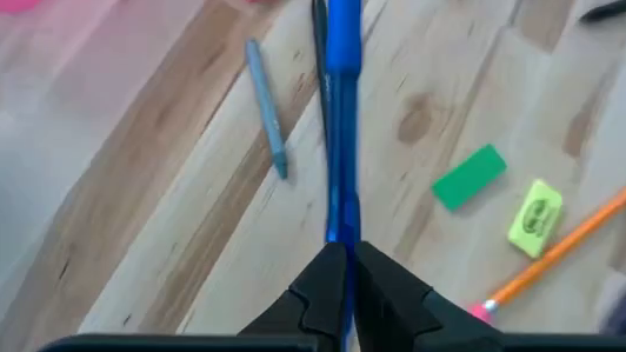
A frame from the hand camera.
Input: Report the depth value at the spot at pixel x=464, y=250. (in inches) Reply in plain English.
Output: The estimated depth of the spot at pixel x=464, y=250 from the camera is 9.1 inches.
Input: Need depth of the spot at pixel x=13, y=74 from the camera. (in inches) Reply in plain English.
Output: The spot at pixel x=13, y=74 lies at roughly 8.6 inches from the camera.
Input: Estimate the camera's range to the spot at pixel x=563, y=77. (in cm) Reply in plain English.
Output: From where the picture was taken, the spot at pixel x=563, y=77 is about 26.7 centimetres away.
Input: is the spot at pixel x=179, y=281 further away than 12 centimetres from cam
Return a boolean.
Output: True
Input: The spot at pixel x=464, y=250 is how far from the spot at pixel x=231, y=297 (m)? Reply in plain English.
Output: Between the spot at pixel x=231, y=297 and the spot at pixel x=464, y=250, the distance is 0.142 metres.
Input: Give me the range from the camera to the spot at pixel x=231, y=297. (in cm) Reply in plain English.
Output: The camera is separated from the spot at pixel x=231, y=297 by 20.8 centimetres.
